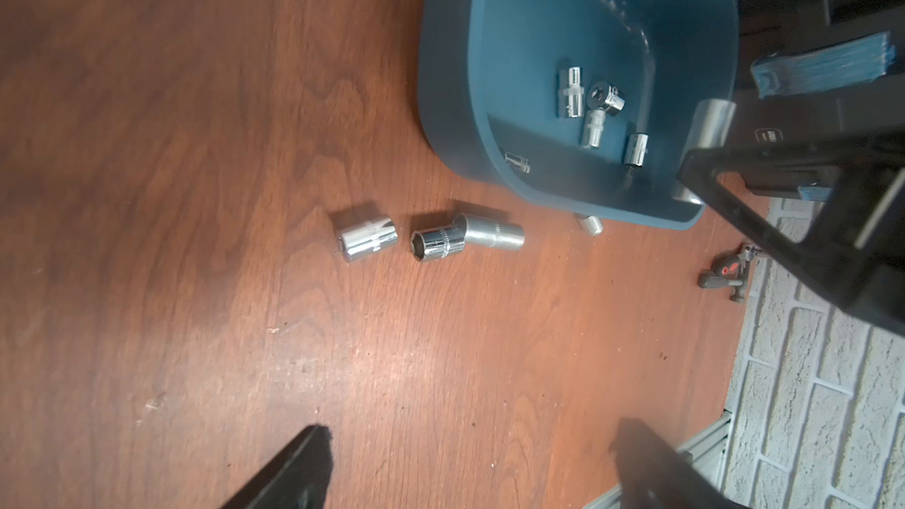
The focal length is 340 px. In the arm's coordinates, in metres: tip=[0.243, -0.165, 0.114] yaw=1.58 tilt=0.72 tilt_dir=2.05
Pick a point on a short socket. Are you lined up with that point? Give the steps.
Short socket: pixel (366, 238)
Going straight down, the gripper lands at: (354, 312)
Error right in the picture ≈ 0.002 m
Error up in the picture ≈ 0.038 m
Picture right, in the arm's axes = (cos(yaw), sin(yaw)) = (cos(1.58), sin(1.58)) = (-0.009, 1.000)
Picture up, in the arm's axes = (-sin(yaw), cos(yaw)) = (-1.000, -0.009)
Move = error right · picture right + error up · picture up = 0.002 · (-0.009, 1.000) + 0.038 · (-1.000, -0.009) = (-0.038, 0.002) m
Target = tip + move = (0.243, -0.165) + (-0.038, 0.002) = (0.205, -0.163) m
Length of the move = √((-0.038)² + 0.002²) = 0.038 m
Lined up (within 0.02 m)? 0.038 ≥ 0.02, so no
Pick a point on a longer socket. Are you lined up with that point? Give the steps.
Longer socket: pixel (495, 234)
Going straight down, the gripper lands at: (354, 312)
Error right in the picture ≈ 0.080 m
Error up in the picture ≈ 0.032 m
Picture right, in the arm's axes = (cos(yaw), sin(yaw)) = (cos(1.58), sin(1.58)) = (-0.009, 1.000)
Picture up, in the arm's axes = (-sin(yaw), cos(yaw)) = (-1.000, -0.009)
Move = error right · picture right + error up · picture up = 0.080 · (-0.009, 1.000) + 0.032 · (-1.000, -0.009) = (-0.033, 0.080) m
Target = tip + move = (0.243, -0.165) + (-0.033, 0.080) = (0.210, -0.085) m
Length of the move = √((-0.033)² + 0.080²) = 0.087 m
Lined up (within 0.02 m)? 0.087 ≥ 0.02, so no
